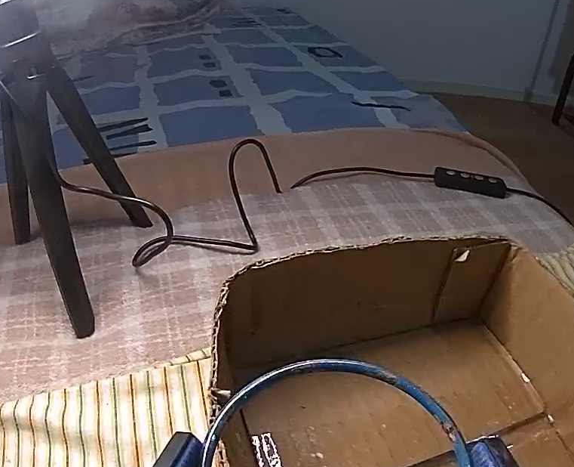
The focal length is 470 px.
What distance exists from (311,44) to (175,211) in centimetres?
70.1

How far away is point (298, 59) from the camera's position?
0.826 m

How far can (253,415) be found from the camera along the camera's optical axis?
0.673ft

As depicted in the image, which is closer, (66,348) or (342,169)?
(66,348)

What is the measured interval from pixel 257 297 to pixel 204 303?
0.263 ft

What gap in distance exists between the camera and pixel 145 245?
320 millimetres

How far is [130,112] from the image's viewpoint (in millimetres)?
583

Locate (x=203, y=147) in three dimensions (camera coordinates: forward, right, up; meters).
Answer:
(0.448, -0.082, 0.085)

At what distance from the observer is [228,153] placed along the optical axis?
438 mm

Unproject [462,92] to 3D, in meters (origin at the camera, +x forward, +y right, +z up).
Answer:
(1.783, 0.705, 0.610)

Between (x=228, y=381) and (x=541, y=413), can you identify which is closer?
(x=228, y=381)

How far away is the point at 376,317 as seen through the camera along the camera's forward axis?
24.1 centimetres

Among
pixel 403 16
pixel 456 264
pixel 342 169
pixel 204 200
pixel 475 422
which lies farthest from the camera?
pixel 403 16

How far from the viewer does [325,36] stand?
3.302ft

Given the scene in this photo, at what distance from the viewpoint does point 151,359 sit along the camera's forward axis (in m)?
0.243

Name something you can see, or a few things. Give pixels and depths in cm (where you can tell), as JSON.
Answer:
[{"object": "open cardboard box", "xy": [370, 292], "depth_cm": 23.1}, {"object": "tripod", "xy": [31, 95], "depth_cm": 22.6}, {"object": "thin blue bangle", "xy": [325, 367]}]

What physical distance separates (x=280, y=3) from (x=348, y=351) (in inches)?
56.36

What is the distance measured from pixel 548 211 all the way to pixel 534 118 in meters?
1.543
